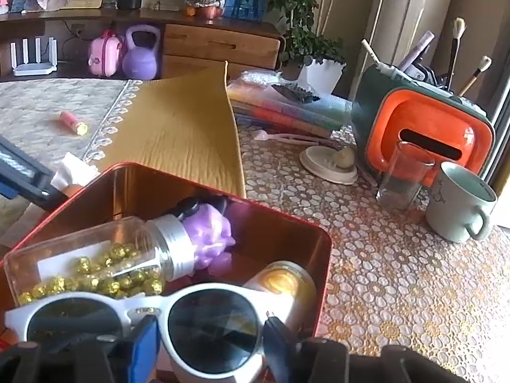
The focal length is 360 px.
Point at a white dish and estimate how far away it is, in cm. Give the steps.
Pixel: (329, 162)
Edges: (302, 151), (357, 178)
Size in pixels = √((357 − 302)² + (178 − 151)²) = 61 px
Physical size ≈ 8.2 cm
Depth = focal length × physical size ÷ size in pixels = 360 × 8.2 ÷ 61 = 48.4 cm
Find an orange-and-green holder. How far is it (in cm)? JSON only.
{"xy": [426, 135], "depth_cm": 40.8}
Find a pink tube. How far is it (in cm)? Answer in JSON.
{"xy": [74, 123], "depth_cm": 44.6}
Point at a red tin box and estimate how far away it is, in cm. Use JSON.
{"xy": [144, 179], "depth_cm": 29.4}
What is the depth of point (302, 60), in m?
1.411
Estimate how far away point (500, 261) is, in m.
0.384
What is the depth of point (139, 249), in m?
0.208
